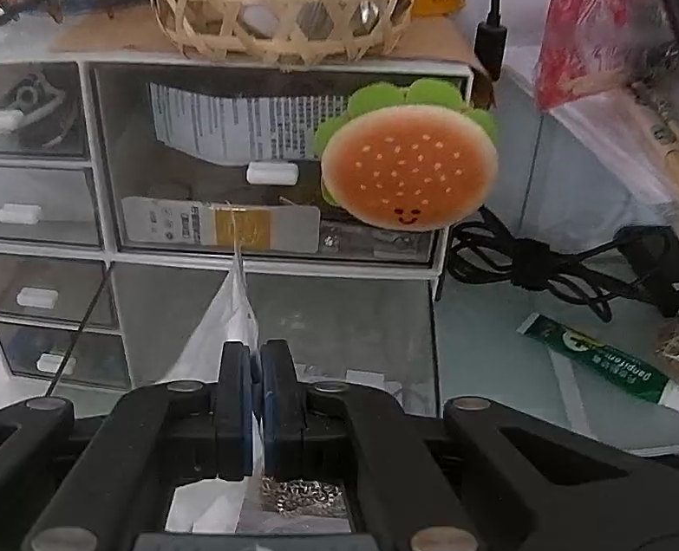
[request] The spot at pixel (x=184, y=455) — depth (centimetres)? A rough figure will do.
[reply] 9cm.
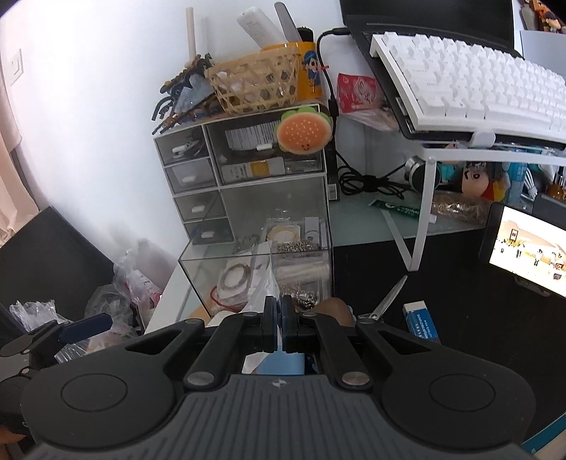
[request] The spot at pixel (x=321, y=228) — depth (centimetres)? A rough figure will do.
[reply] 35cm.
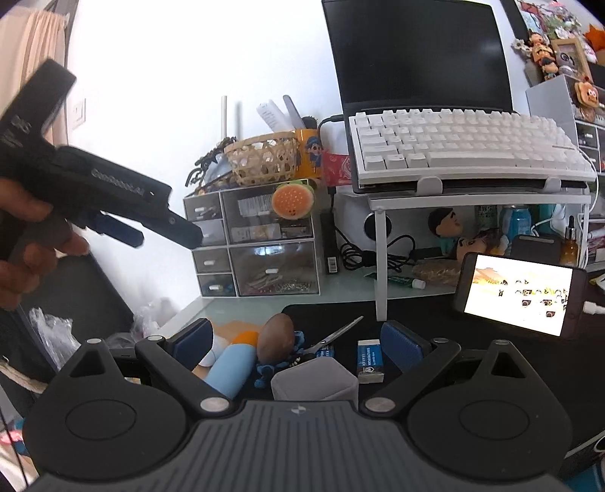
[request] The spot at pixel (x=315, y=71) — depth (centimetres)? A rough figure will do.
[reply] 47cm.
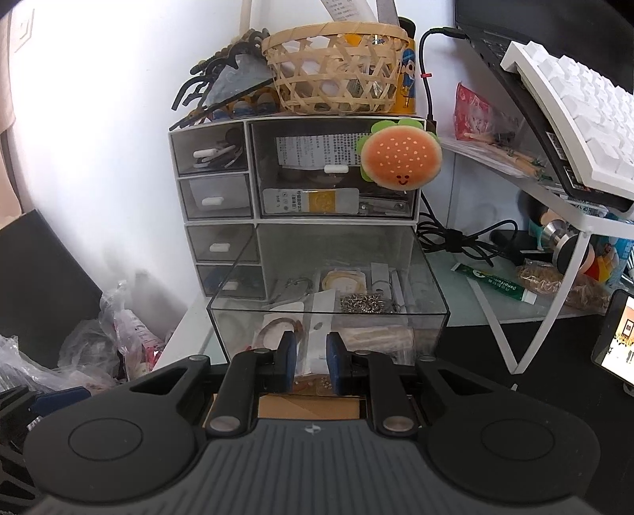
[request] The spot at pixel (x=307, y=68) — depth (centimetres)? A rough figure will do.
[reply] 17cm.
